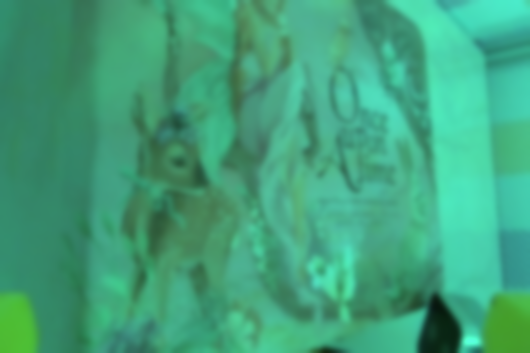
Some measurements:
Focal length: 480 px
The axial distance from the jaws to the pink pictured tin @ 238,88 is 95 mm.
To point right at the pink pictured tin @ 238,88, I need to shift 7 mm to the left and 13 mm up.
